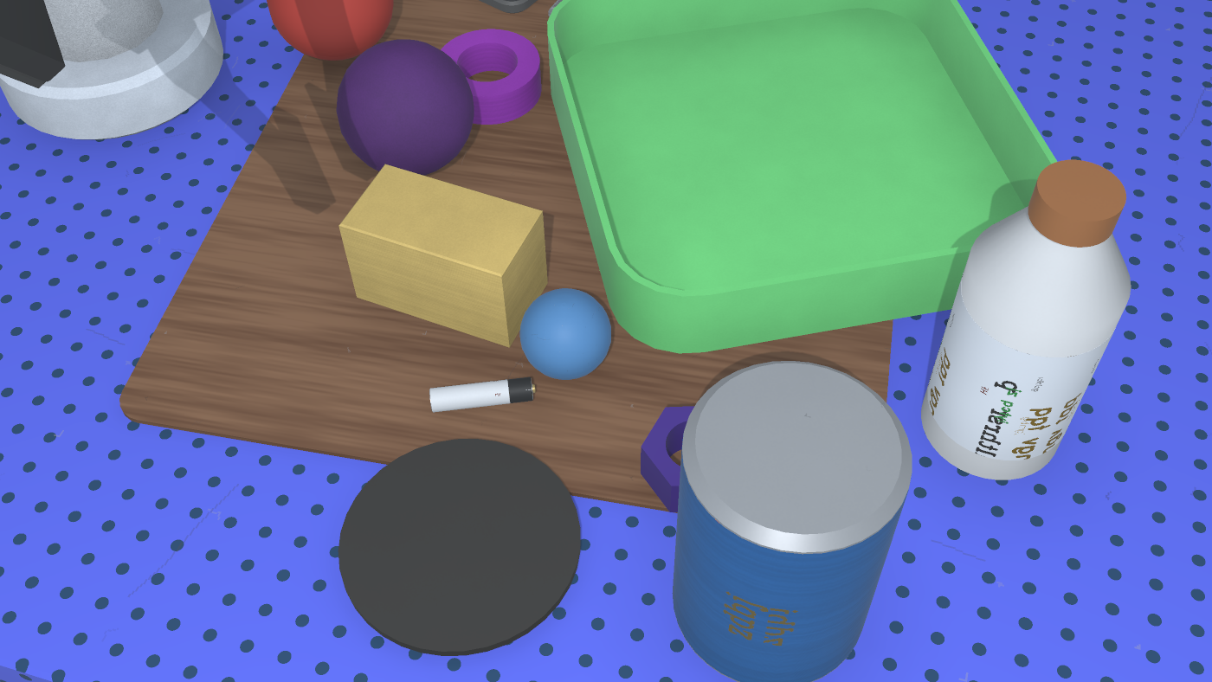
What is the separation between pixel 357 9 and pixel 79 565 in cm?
31.4

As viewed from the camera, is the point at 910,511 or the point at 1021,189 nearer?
the point at 910,511

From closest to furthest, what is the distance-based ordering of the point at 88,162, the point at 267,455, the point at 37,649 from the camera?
the point at 37,649, the point at 267,455, the point at 88,162

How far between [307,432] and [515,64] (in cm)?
24.4

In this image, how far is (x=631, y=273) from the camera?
54.9 cm

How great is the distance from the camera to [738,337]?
569 mm

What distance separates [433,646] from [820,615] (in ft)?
0.49

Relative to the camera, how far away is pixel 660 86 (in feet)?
2.23

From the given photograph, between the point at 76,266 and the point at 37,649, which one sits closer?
the point at 37,649

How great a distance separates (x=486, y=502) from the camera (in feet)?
1.71

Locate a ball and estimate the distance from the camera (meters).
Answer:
(565, 333), 0.534 meters

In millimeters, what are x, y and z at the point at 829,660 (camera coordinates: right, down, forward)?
(81, 116, 461)

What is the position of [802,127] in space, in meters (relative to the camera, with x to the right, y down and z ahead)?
(0.102, -0.110, 0.659)

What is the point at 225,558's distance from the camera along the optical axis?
0.51 meters

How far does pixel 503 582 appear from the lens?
1.631 ft

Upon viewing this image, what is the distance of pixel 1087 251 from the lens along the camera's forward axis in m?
0.44

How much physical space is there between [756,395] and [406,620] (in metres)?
0.17

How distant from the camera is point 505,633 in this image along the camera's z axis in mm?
484

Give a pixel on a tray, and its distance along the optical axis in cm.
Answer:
(783,159), 64.5 cm
